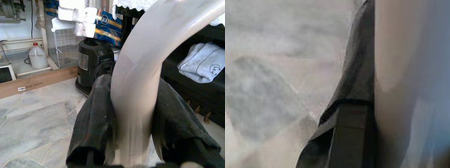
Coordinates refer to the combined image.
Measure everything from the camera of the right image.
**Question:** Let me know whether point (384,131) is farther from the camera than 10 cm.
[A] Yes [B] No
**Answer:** B

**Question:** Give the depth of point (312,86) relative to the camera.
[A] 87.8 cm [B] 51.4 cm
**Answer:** A

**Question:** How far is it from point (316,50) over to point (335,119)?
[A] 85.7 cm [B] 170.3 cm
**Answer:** A

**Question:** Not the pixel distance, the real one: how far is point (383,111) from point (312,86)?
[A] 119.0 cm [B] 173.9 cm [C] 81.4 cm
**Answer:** C

